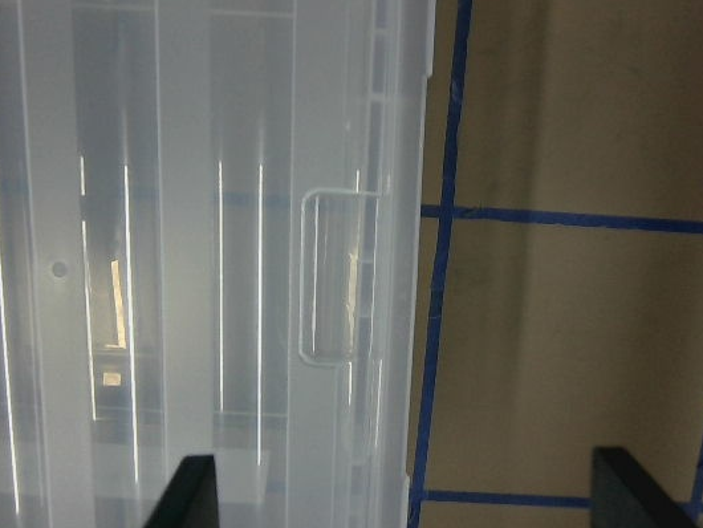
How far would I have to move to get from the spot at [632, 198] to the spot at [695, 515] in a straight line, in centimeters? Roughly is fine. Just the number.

28

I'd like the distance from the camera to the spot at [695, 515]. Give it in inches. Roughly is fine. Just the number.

20

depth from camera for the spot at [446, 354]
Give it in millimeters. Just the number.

487

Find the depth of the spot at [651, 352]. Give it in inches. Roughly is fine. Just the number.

19

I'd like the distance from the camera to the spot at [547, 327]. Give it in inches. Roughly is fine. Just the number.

19

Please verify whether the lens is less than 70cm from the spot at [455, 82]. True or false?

True

